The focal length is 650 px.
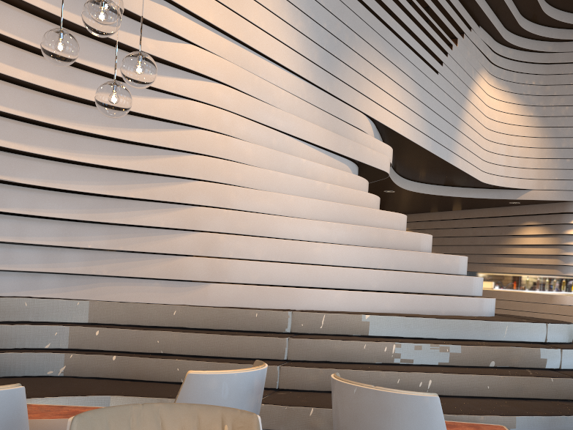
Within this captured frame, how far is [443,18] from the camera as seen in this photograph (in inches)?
354

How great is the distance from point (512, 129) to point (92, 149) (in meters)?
8.77

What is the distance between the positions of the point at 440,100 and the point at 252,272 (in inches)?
200

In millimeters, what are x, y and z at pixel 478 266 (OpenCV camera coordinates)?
(3958, 1059, 13265)

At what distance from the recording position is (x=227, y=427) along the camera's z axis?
1.90m

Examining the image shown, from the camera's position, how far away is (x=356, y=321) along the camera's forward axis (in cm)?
480

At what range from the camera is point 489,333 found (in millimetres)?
5092

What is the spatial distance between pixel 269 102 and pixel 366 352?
2140mm

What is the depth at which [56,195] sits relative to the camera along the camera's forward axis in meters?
4.22

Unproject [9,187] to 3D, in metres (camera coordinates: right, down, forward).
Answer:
(-1.70, -0.17, 4.01)

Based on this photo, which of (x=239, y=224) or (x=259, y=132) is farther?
(x=259, y=132)

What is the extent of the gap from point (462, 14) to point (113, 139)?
22.5 feet

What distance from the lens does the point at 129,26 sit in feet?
13.6

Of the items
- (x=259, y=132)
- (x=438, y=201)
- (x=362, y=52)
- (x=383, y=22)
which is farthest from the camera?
(x=438, y=201)

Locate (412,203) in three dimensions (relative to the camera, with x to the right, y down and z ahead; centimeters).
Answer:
(249, -22, 1285)

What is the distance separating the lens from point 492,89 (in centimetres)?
1102

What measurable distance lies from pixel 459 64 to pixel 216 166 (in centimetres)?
598

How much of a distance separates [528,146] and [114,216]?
8790 mm

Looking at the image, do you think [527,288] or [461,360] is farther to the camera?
[527,288]

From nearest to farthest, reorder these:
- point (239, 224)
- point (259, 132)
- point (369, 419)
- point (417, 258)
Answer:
point (369, 419)
point (239, 224)
point (259, 132)
point (417, 258)

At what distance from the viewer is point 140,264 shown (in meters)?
4.52

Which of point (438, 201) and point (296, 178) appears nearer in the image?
point (296, 178)

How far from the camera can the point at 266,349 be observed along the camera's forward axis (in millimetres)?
4490
